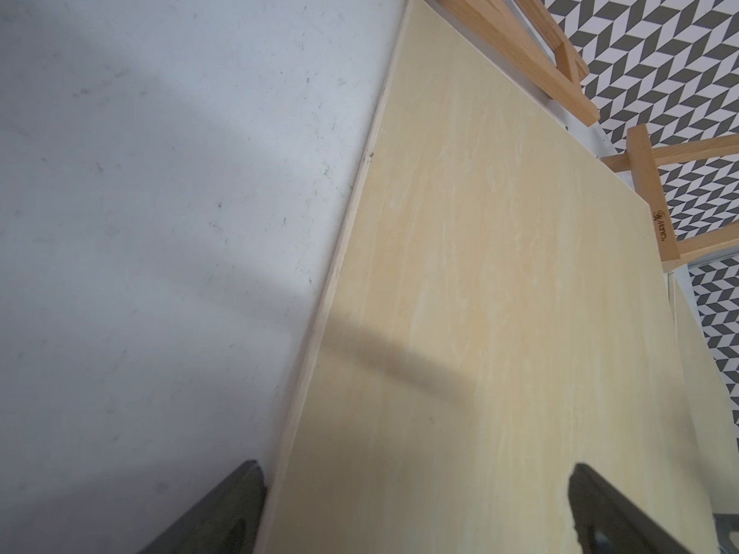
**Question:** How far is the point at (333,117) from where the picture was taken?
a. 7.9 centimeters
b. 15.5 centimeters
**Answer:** b

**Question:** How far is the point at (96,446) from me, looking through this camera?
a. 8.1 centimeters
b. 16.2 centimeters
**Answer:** a

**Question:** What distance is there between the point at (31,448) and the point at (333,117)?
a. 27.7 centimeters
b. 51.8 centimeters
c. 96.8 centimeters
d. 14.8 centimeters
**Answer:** d

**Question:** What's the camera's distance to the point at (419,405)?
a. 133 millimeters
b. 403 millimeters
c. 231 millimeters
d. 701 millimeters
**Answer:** a

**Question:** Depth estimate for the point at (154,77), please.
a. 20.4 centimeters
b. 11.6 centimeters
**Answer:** b

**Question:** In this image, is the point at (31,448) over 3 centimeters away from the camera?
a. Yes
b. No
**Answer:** a

